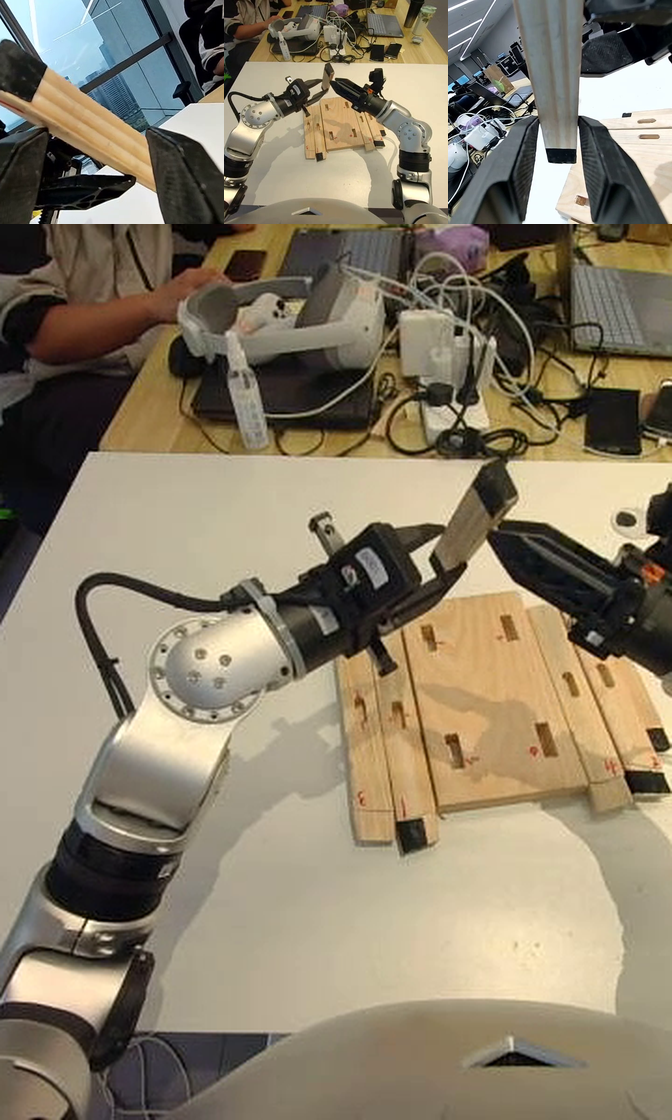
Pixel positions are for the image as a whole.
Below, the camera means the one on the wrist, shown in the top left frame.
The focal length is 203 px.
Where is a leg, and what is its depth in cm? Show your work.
Pixel: (58, 107)
Edge pixels: (61, 138), (86, 95)
Size in pixels = sqrt((86 - 61)^2 + (138 - 95)^2) = 50 px
Real size ≈ 2.9 cm
Distance = focal length * real size / size in pixels = 203 * 2.9 / 50 = 11.8 cm
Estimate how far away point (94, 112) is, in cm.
12.3
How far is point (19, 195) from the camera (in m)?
0.069
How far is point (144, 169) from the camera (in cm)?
13.8
